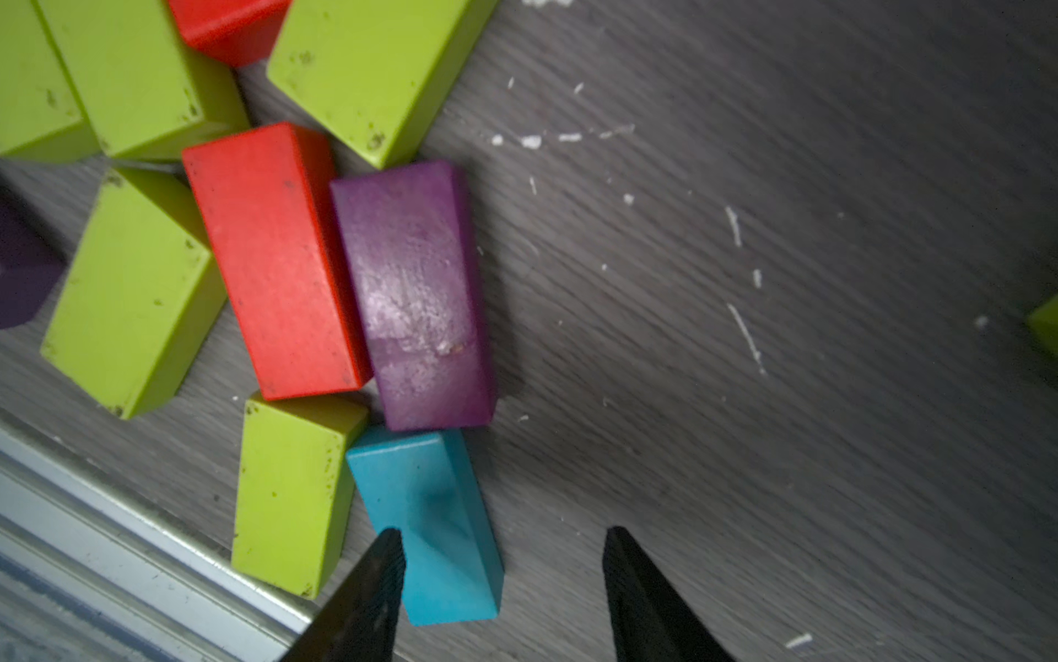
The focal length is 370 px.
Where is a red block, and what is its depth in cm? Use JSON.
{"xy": [274, 257], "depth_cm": 8.8}
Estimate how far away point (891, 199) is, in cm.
8.1
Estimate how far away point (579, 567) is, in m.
0.118
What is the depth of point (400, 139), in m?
0.080
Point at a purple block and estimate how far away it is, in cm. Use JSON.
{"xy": [419, 298], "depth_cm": 8.7}
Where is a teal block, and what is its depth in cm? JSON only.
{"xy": [426, 516], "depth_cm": 10.4}
